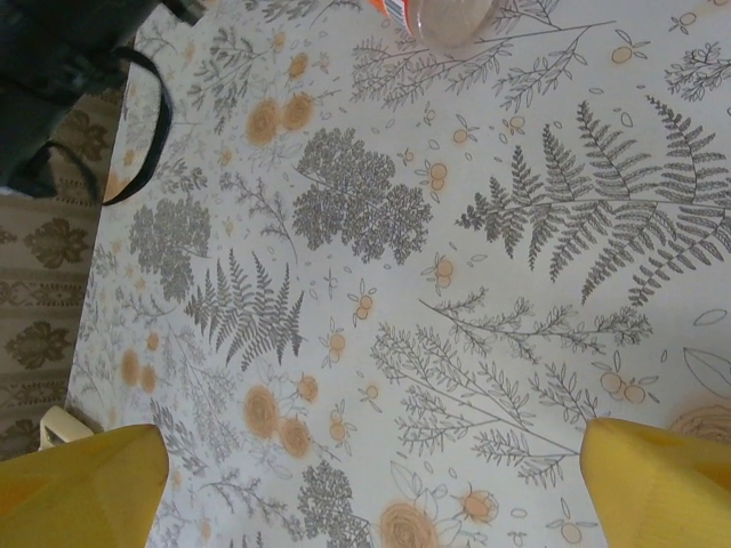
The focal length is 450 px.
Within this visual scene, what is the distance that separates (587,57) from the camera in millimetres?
227

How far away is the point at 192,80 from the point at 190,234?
0.16m

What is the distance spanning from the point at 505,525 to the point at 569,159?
0.20 m

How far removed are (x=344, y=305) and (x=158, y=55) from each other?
38.8cm

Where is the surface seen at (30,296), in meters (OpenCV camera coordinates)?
(-0.442, 0.030, 0.575)

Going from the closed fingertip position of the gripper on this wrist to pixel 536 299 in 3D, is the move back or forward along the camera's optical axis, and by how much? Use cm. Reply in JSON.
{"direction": "forward", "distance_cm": 14.2}

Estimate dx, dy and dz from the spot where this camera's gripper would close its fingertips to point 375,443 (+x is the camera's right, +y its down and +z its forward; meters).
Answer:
(0.003, 0.075, 0.195)

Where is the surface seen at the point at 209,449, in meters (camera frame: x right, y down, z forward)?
(-0.140, 0.155, 0.391)

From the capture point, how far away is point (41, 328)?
59.5 centimetres

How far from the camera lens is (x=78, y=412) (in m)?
0.55

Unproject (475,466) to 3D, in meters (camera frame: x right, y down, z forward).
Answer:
(0.060, 0.108, 0.248)

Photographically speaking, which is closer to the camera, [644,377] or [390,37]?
[644,377]

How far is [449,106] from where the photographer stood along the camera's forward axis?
0.27m

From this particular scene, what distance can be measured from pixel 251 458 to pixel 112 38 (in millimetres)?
305

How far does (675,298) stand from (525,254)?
71 millimetres

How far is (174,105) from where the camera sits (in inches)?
18.30

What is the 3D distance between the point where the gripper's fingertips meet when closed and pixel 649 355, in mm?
168

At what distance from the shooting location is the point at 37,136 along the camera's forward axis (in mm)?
176

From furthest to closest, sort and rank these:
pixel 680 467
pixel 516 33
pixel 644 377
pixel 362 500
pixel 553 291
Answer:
1. pixel 362 500
2. pixel 516 33
3. pixel 553 291
4. pixel 644 377
5. pixel 680 467

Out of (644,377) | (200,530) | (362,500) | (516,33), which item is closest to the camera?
(644,377)

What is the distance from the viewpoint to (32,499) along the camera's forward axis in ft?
0.21

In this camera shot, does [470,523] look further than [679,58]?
Yes

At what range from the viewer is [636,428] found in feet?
0.28

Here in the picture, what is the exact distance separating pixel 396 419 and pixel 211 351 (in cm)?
19.9

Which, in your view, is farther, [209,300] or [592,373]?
[209,300]

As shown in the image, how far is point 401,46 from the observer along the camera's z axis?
297mm

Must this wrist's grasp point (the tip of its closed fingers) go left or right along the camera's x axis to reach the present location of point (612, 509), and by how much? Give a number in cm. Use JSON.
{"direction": "right", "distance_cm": 4.5}
